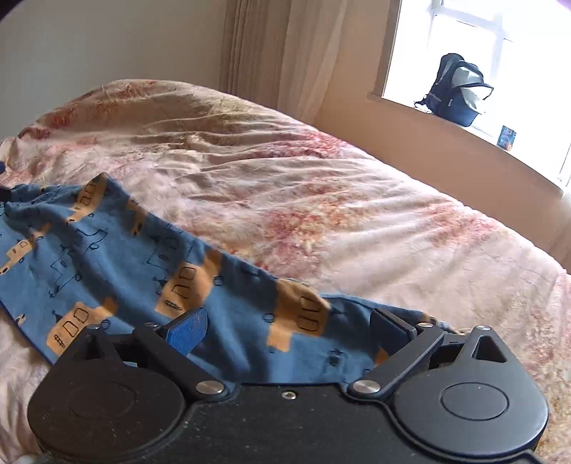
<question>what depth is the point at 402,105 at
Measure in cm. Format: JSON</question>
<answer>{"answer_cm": 126.1}</answer>
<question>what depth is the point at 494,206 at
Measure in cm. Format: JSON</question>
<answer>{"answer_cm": 110.9}</answer>
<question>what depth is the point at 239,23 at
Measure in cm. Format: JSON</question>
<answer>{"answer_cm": 149.9}</answer>
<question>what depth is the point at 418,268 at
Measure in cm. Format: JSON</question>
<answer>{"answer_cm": 24.9}</answer>
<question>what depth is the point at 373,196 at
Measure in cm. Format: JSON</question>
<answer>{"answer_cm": 33.5}</answer>
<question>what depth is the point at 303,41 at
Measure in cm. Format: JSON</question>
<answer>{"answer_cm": 132.3}</answer>
